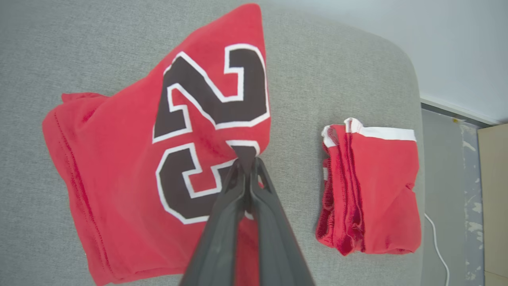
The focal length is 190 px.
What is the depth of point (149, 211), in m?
0.133
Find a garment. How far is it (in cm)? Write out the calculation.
Pixel: (369, 217)
Endpoints: (366, 127), (368, 253)
Size in the image = √((368 − 366)² + (253 − 127)²) = 126 px
Physical size ≈ 14.8 cm
Depth = focal length × physical size ÷ size in the image = 190 × 14.8 ÷ 126 = 22.3 cm
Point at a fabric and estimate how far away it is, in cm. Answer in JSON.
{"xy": [81, 46], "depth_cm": 21.3}
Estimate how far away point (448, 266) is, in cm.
70.5
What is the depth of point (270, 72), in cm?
25.9
